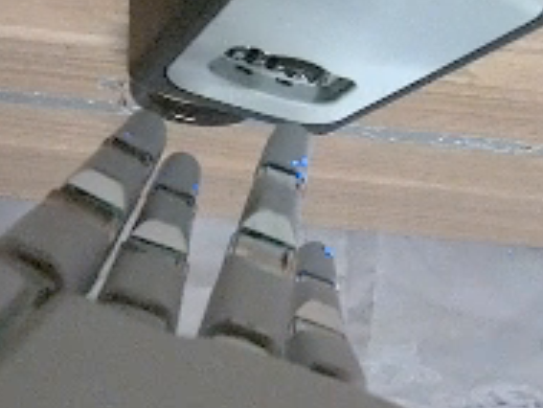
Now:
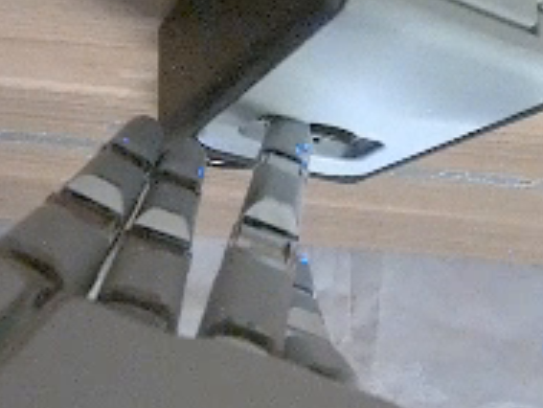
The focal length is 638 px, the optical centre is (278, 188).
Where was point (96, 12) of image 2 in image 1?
out of view
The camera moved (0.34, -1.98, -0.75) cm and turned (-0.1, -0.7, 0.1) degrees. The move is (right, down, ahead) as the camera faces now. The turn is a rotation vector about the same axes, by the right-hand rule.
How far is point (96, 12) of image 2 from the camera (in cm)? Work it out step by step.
In image 1: out of view, so can't triangulate
Estimated depth ≈ 23.0 cm
